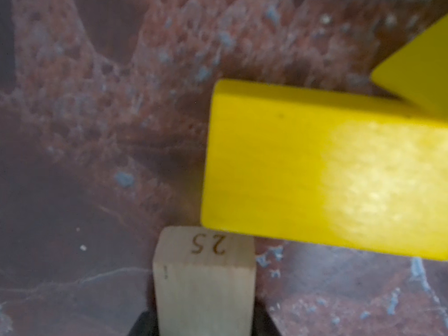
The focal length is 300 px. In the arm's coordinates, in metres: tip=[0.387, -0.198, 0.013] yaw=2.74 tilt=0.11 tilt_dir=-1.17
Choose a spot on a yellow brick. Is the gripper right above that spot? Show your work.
Yellow brick: at (356, 174)
Going straight down, the gripper lands at: (205, 327)
Error right in the picture ≈ 0.031 m
Error up in the picture ≈ 0.057 m
Picture right, in the arm's axes = (cos(yaw), sin(yaw)) = (cos(2.74), sin(2.74)) = (-0.920, 0.391)
Picture up, in the arm's axes = (-sin(yaw), cos(yaw)) = (-0.391, -0.920)
Move = error right × picture right + error up × picture up = 0.031 × (-0.920, 0.391) + 0.057 × (-0.391, -0.920) = (-0.051, -0.040) m
Target = tip + move = (0.387, -0.198) + (-0.051, -0.040) = (0.336, -0.238) m
Length of the move = √((-0.051)² + (-0.040)²) = 0.065 m
Lined up (within 0.02 m)? 0.065 ≥ 0.02, so no
